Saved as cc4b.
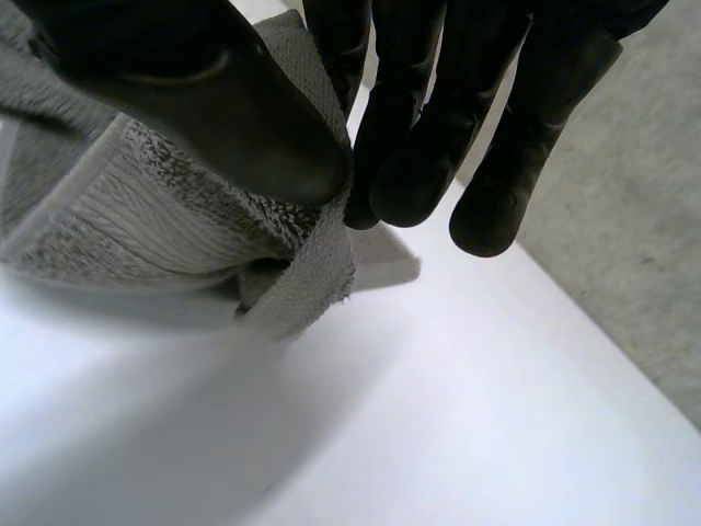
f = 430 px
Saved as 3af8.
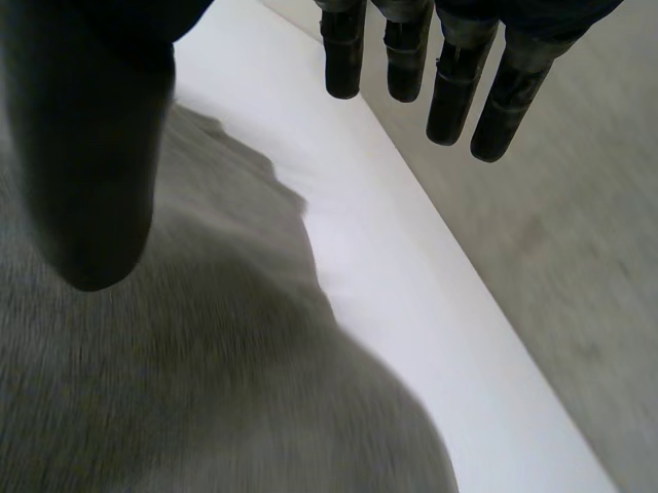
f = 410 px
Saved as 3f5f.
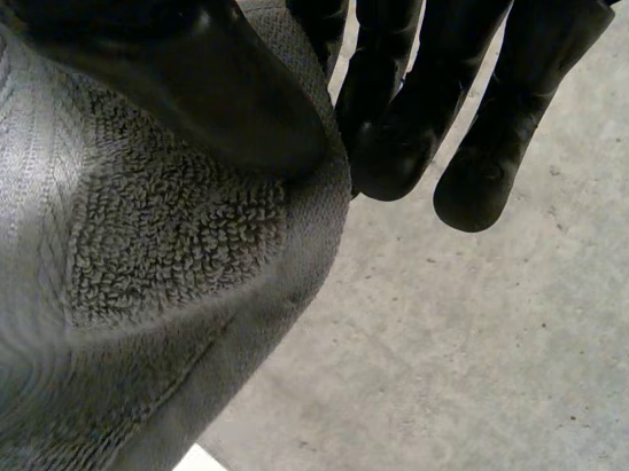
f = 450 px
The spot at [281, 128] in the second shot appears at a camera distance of 46.6 cm.
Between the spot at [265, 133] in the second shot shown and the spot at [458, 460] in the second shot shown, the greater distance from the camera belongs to the spot at [265, 133] in the second shot shown.
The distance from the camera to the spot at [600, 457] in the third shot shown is 61.2 cm.
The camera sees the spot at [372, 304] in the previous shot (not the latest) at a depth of 37.2 cm.
